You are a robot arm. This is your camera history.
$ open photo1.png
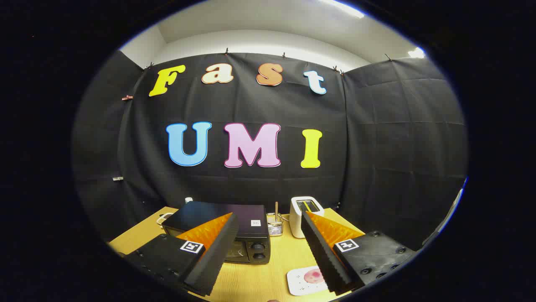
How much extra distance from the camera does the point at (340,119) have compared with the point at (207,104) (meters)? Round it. ~0.23 m
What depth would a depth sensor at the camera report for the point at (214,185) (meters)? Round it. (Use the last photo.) ~0.81 m
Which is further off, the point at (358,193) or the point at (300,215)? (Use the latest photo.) The point at (358,193)
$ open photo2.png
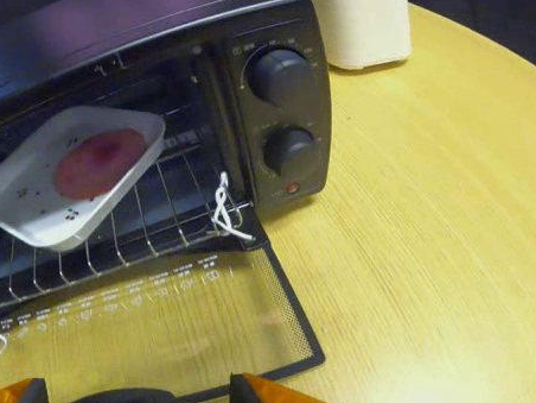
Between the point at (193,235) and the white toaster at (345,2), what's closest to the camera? The point at (193,235)
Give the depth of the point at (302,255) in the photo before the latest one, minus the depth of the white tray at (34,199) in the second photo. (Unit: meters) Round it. 0.12 m
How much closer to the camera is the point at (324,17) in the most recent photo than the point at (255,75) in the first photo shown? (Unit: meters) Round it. 0.46 m
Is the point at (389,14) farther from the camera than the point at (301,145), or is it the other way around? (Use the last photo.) The point at (389,14)
